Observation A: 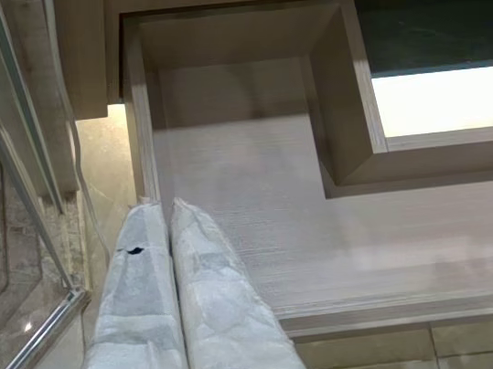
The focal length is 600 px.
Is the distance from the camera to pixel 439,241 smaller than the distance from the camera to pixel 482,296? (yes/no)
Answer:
no
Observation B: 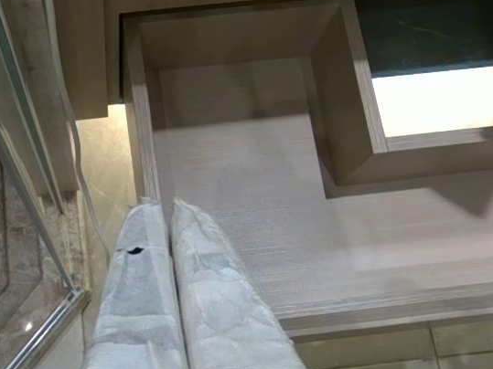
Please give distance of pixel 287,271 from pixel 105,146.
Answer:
approximately 45.2 centimeters
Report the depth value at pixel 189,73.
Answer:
approximately 82.8 centimeters
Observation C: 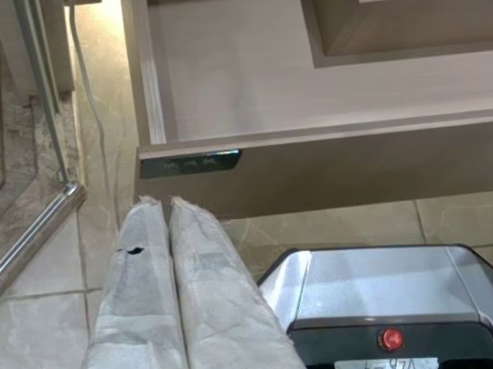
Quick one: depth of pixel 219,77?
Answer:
approximately 81.0 centimeters
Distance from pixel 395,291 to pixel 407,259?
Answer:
approximately 4.4 centimeters
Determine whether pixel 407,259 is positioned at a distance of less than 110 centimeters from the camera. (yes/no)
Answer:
yes
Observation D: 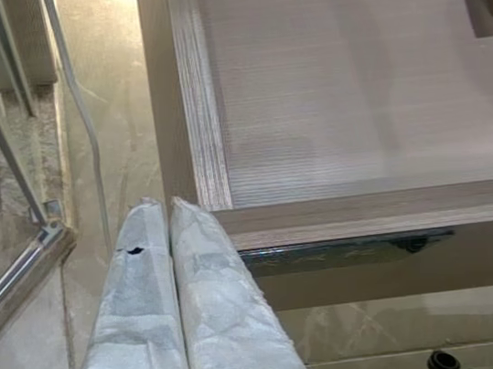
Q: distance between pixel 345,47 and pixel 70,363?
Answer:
approximately 40.1 centimeters
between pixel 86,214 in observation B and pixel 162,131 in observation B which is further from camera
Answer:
pixel 86,214 in observation B
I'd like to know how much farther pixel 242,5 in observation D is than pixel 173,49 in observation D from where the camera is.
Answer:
approximately 15.5 centimeters
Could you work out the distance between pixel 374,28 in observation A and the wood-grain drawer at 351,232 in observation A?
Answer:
approximately 33.3 centimeters
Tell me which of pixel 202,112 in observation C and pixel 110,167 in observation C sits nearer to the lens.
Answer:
pixel 202,112 in observation C
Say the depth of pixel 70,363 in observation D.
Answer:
approximately 58.7 centimeters
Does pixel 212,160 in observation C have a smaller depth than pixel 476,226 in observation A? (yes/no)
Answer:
yes
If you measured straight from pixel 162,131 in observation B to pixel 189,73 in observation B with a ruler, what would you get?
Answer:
approximately 9.3 centimeters
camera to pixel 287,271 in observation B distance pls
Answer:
approximately 77.0 centimeters
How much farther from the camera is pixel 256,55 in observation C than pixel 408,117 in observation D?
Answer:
36.4 centimeters
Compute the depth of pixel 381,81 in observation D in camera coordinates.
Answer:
approximately 47.3 centimeters
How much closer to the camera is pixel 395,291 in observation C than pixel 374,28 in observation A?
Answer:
18.9 centimeters
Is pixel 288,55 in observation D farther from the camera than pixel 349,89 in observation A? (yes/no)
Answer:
no
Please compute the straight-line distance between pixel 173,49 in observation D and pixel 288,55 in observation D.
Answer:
approximately 16.5 centimeters
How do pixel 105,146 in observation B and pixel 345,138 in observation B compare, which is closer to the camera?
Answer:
pixel 345,138 in observation B
